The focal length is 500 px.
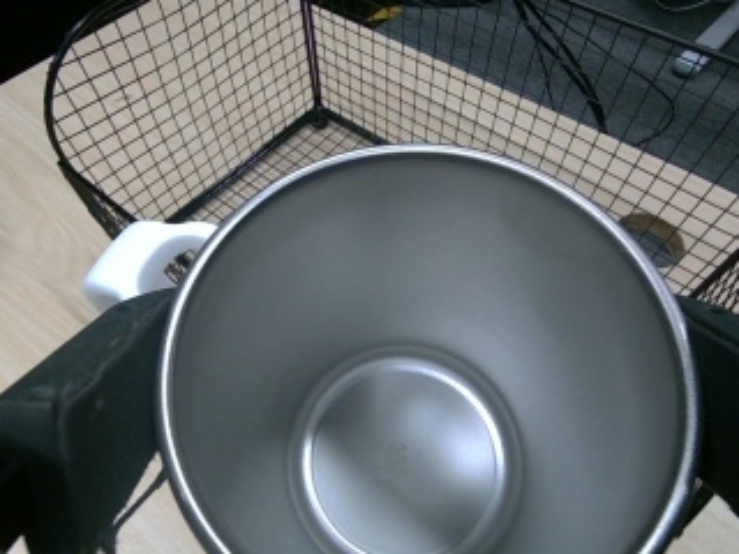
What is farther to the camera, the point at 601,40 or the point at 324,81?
the point at 601,40

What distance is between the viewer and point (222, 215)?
37.5 cm

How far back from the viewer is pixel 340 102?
0.44 meters

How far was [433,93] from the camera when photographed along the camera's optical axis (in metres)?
0.45

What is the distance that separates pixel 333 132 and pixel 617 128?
0.98 meters

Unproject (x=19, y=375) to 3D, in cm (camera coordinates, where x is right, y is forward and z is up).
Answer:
(-22.3, 31.6, -6.3)

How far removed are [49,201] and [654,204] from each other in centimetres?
46.6

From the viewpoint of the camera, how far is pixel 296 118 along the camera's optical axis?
42.3 centimetres

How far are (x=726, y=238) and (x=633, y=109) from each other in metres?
1.00

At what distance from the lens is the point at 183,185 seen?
39.4 centimetres

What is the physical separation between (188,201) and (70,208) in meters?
0.09

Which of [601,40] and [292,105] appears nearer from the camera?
[292,105]

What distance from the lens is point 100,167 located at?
409 millimetres

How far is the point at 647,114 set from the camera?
118.7 cm

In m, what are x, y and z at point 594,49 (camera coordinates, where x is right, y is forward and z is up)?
(0.612, 1.360, 0.620)

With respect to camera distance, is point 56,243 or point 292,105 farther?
point 292,105

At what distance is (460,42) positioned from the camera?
127.5 cm

